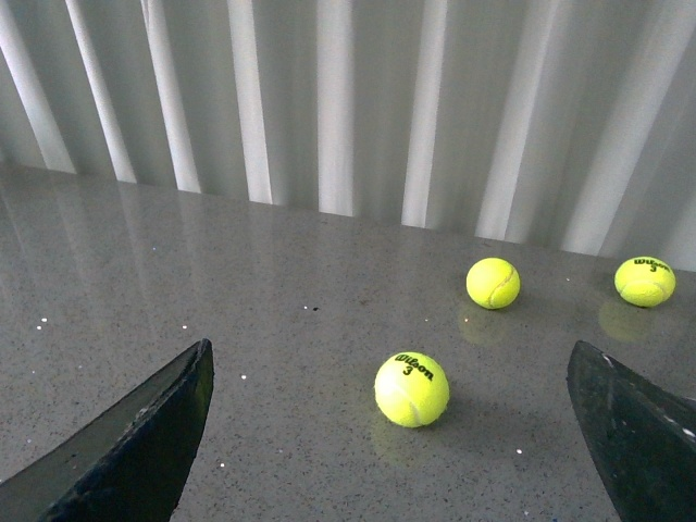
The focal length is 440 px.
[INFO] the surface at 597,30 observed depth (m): 0.549
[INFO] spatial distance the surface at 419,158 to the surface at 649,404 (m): 0.651
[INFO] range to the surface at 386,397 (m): 0.382
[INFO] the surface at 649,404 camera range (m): 0.076
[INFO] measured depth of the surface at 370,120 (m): 0.683
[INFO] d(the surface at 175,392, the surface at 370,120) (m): 0.658
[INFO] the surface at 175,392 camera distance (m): 0.080
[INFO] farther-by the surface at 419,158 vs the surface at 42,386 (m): 0.272
